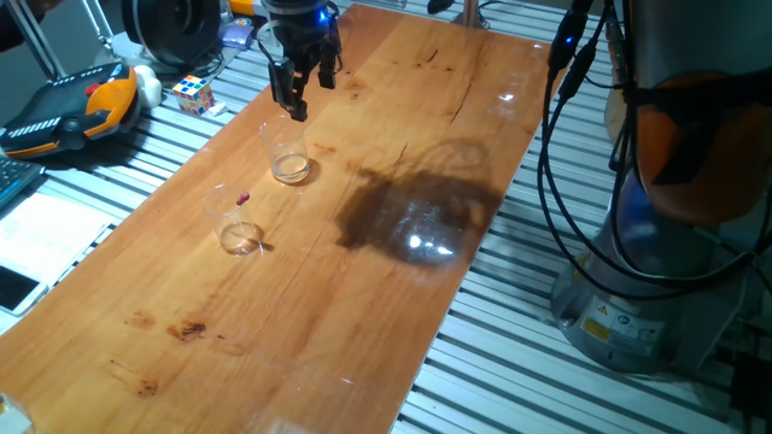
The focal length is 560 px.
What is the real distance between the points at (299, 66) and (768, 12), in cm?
52.8
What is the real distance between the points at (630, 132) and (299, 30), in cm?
42.0
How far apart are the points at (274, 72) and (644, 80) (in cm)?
45.3
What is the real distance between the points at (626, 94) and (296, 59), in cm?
42.1
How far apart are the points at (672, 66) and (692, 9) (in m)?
0.047
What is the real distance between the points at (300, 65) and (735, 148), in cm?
52.3
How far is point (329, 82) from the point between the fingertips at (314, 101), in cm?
4.4
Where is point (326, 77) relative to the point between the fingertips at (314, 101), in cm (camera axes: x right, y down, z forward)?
1.7, -4.0, 1.4
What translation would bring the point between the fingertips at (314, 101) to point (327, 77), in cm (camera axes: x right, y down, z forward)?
1.9, -4.0, 1.3
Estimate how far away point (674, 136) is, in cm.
48.3
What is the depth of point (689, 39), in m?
0.452
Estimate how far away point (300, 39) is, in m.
0.720
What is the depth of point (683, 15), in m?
0.447
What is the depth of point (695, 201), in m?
0.494
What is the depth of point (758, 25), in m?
0.433
